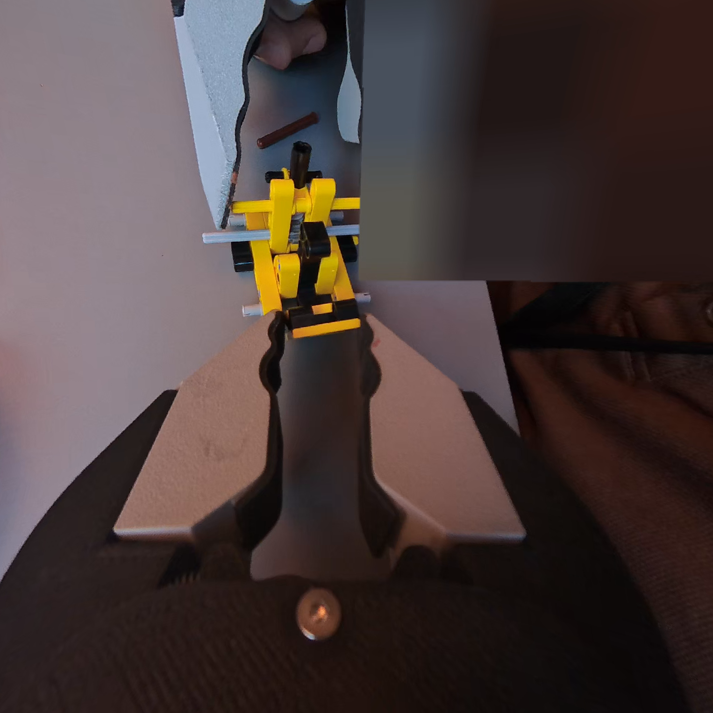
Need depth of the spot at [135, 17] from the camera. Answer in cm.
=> approx. 19.3 centimeters
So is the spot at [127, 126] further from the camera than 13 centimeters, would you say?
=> yes
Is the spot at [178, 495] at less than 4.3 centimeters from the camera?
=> no
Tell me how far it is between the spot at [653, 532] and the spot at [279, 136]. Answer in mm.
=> approx. 243 millimeters
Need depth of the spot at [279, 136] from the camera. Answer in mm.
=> approx. 193 millimeters
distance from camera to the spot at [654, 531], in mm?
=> approx. 159 millimeters
